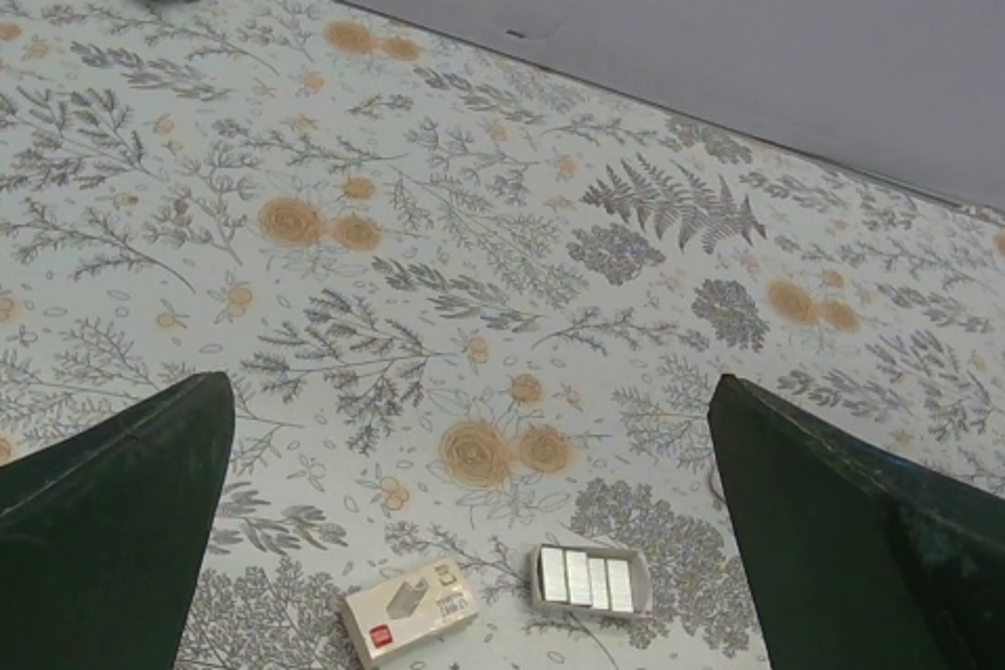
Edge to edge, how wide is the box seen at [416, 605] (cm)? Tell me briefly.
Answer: The box seen at [416, 605] is approximately 3.0 centimetres in width.
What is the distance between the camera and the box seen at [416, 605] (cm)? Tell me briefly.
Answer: The box seen at [416, 605] has a depth from the camera of 36.5 centimetres.
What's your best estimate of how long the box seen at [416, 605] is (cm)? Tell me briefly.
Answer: The physical length of the box seen at [416, 605] comes to roughly 5.6 centimetres.
